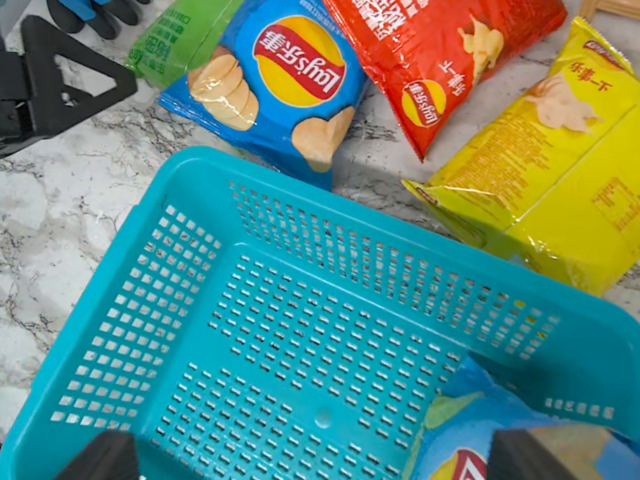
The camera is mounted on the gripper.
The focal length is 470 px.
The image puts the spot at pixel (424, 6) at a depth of 14.8 inches.
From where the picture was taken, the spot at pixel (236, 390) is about 16.0 inches away.
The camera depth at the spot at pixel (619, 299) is 15.1 inches.
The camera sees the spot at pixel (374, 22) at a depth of 14.9 inches.
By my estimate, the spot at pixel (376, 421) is 15.0 inches from the camera.
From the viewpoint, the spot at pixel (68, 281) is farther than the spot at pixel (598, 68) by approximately 3.8 inches.
